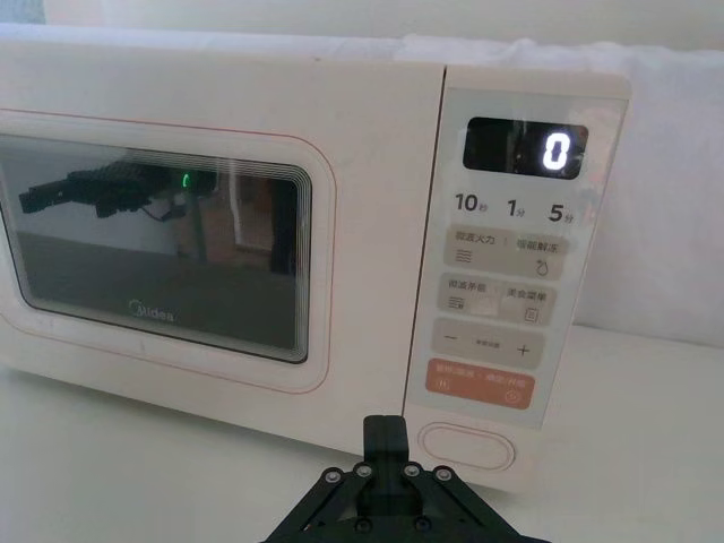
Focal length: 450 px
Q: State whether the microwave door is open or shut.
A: Shut
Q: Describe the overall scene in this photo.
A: A pale Midea microwave with a dark glass window and a control panel sits on a white surface, with white material behind it. A black gripper reaches in from the bottom edge, and a dark robotic shape is reflected in the glass.
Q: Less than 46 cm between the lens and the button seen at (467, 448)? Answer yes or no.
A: Yes
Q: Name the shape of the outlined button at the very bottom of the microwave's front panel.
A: A rounded, elongated oval
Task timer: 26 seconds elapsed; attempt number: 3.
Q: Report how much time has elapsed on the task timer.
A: The task timer shows 26 seconds elapsed.
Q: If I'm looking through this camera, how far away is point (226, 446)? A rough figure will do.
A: 32 cm
